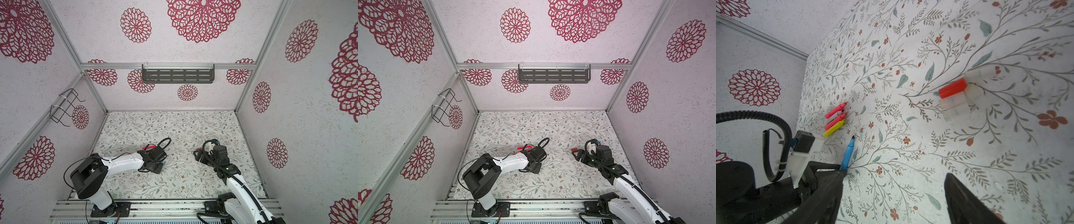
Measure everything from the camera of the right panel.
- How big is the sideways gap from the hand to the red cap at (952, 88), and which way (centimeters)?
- Roughly 8.9 centimeters to the right.
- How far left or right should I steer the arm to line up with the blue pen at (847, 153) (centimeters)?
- Approximately 11.5 centimeters to the left.
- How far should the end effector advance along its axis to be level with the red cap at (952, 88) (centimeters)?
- 11.7 centimeters or so.
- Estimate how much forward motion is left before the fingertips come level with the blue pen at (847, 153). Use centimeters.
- 17.7 centimeters more.
